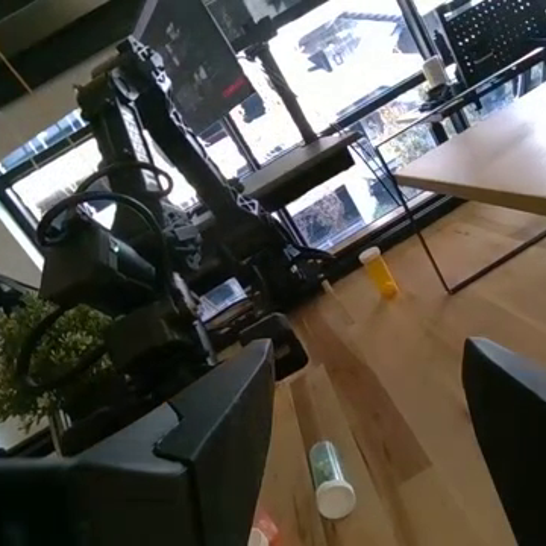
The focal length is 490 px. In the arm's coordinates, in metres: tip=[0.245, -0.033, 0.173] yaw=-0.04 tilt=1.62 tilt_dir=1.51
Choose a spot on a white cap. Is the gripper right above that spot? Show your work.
White cap: pixel (335, 492)
Going straight down, the gripper lands: below the image
Error right in the image ~ -0.097 m
Error up in the image ~ 0.174 m
Image right, in the arm's axes = (cos(yaw), sin(yaw)) = (cos(-0.04), sin(-0.04)) = (0.999, -0.040)
Image up, in the arm's axes = (-sin(yaw), cos(yaw)) = (0.040, 0.999)
Move = error right * image right + error up * image up = -0.097 * (0.999, -0.040) + 0.174 * (0.040, 0.999) = (-0.090, 0.178) m
New position = tip + move = (0.245, -0.033) + (-0.090, 0.178) = (0.155, 0.145) m
Distance to move = sqrt((-0.090)**2 + 0.178**2) = 0.199 m
Lined up (within 0.02 m)? 0.199 >= 0.02, so no
